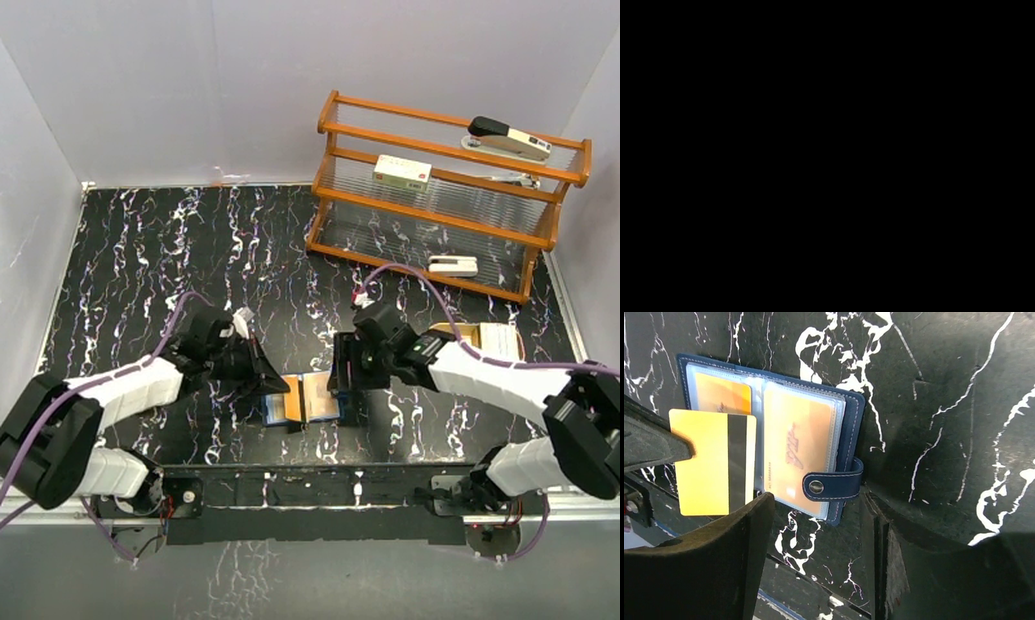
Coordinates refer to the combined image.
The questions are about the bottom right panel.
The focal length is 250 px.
> So is the card holder at column 800, row 440 left of the fingers, or right of them?
left
> From the fingertips, how far forward (along the gripper axis) is the card holder at column 800, row 440, in m?
roughly 0.045 m
